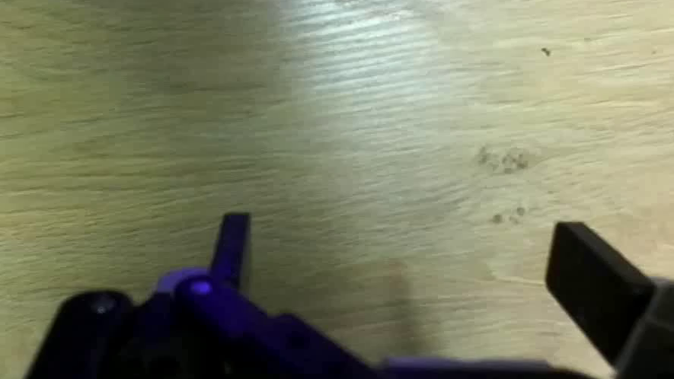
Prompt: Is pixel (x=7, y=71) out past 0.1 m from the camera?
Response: Yes

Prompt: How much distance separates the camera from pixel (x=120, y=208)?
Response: 0.26 m

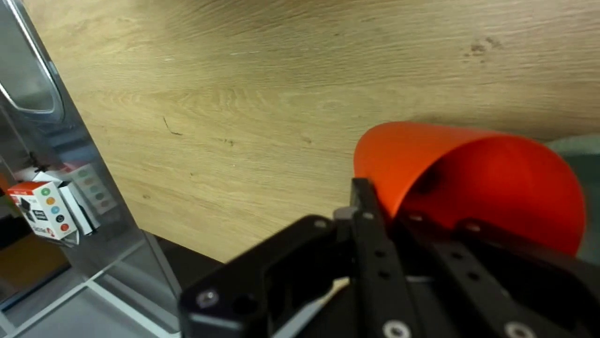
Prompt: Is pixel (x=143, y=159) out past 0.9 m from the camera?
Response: No

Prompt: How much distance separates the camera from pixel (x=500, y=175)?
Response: 0.18 m

